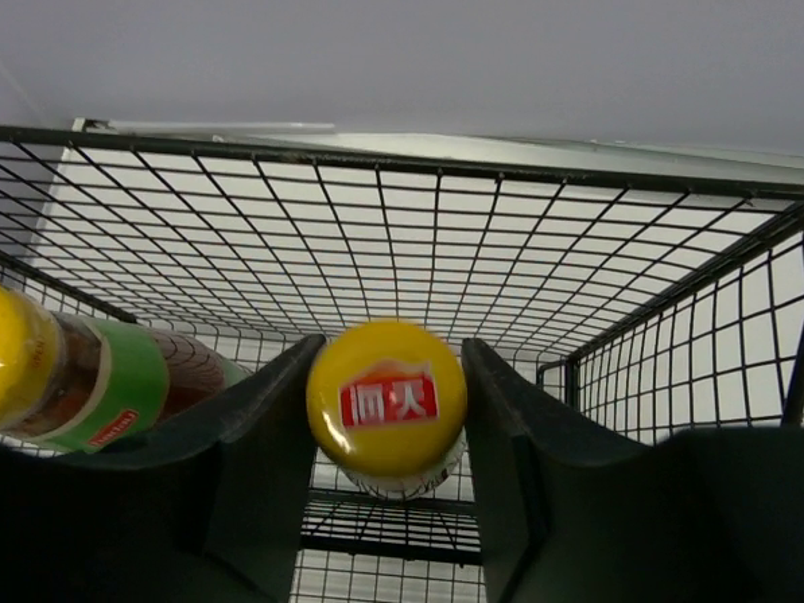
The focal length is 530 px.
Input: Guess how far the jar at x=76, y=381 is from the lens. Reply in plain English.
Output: The camera is separated from the jar at x=76, y=381 by 0.13 m.
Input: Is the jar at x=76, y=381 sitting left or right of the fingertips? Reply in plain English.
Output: Relative to my fingers, the jar at x=76, y=381 is on my left.
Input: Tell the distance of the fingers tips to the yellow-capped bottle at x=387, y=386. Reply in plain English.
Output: The yellow-capped bottle at x=387, y=386 is located 0.04 m from the end effector's fingertips.
